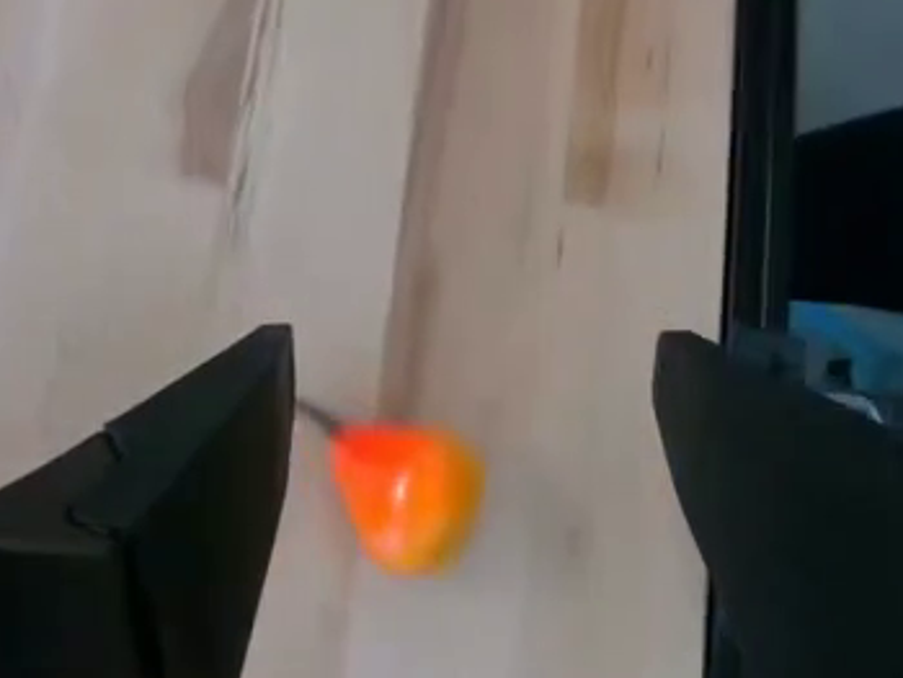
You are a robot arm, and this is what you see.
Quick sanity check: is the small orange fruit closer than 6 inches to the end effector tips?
Yep.
